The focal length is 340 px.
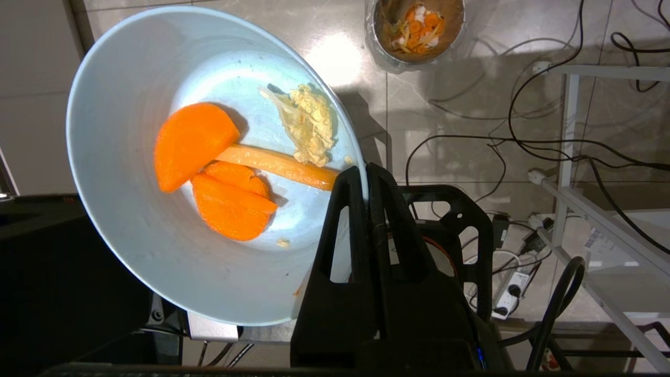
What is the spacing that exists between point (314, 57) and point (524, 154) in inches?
29.40

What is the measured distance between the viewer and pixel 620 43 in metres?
0.944

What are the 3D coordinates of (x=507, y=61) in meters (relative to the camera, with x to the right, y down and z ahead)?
(0.510, -0.384, 0.999)

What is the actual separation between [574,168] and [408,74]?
1.992 ft

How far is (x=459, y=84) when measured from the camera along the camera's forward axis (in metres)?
1.040

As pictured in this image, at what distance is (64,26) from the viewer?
1012 millimetres

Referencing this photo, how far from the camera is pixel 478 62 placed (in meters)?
1.011

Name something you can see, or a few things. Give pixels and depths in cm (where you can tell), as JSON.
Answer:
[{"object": "pale blue bowl", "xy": [156, 252]}, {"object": "lined trash bin", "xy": [416, 31], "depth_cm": 95.7}, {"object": "scraps", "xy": [224, 172]}]

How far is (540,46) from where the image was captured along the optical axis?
3.196ft

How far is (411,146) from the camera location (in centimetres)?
112.6

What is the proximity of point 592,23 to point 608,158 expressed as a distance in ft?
1.337

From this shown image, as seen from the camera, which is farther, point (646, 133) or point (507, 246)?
point (507, 246)

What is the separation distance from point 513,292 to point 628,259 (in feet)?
1.407

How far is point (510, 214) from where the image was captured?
1.187 meters

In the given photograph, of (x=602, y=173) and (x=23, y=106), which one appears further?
(x=602, y=173)

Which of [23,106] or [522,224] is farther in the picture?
[522,224]

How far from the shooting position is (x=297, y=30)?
1045 mm

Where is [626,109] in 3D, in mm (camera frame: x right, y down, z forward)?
(866, -239, 996)
